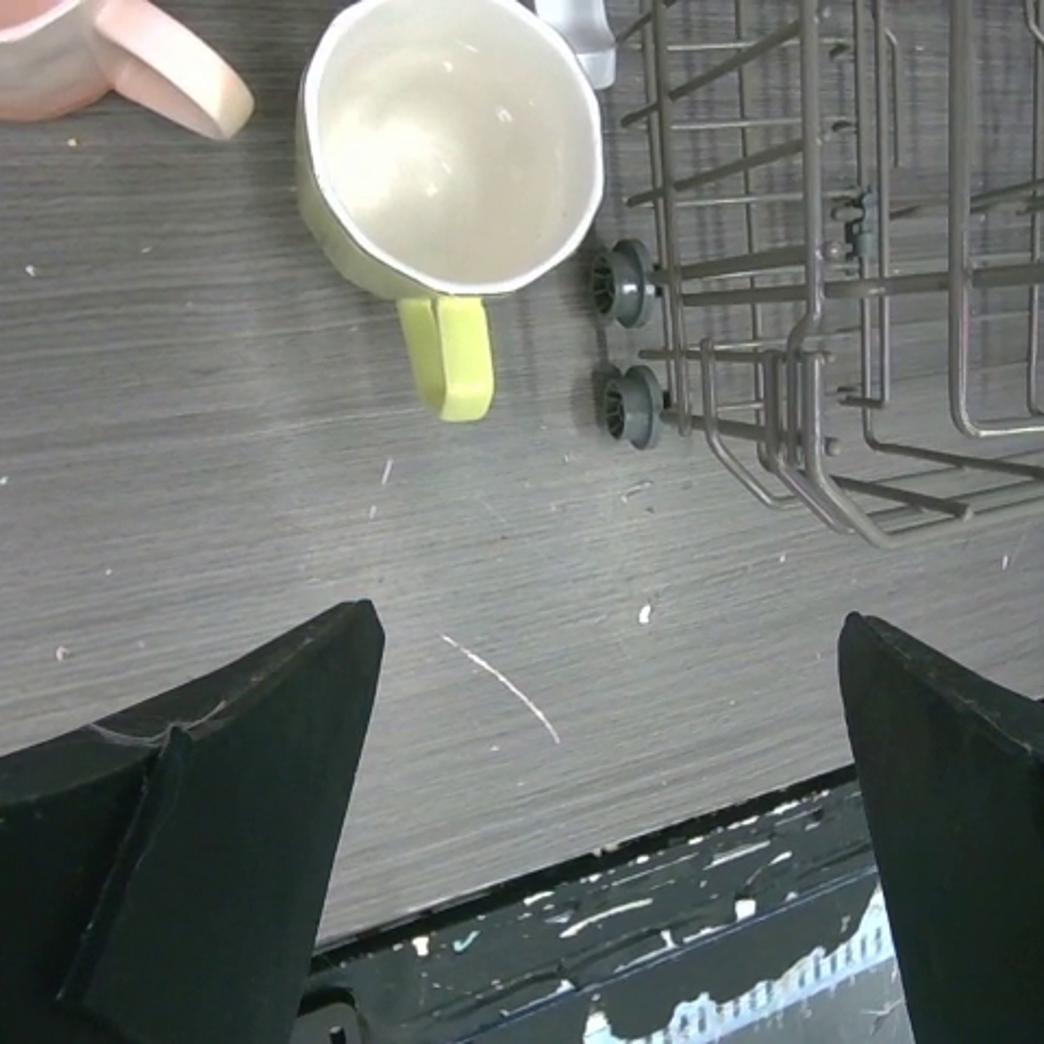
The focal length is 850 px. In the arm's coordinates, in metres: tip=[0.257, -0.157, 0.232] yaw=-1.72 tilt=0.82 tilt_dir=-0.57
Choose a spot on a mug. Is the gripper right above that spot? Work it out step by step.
Mug: pixel (449, 120)
Where the gripper would land: (397, 492)
Offset right in the image ~ 0.015 m
Offset up in the image ~ 0.136 m
Image right, in the arm's axes = (cos(yaw), sin(yaw)) = (cos(-1.72), sin(-1.72)) = (-0.149, -0.989)
Image up, in the arm's axes = (-sin(yaw), cos(yaw)) = (0.989, -0.149)
Move = offset right * image right + offset up * image up = 0.015 * (-0.149, -0.989) + 0.136 * (0.989, -0.149) = (0.132, -0.035) m
Target = tip + move = (0.257, -0.157) + (0.132, -0.035) = (0.389, -0.192) m
Length of the move = sqrt(0.132**2 + (-0.035)**2) = 0.137 m
Lined up (within 0.02 m)? 0.137 >= 0.02, so no
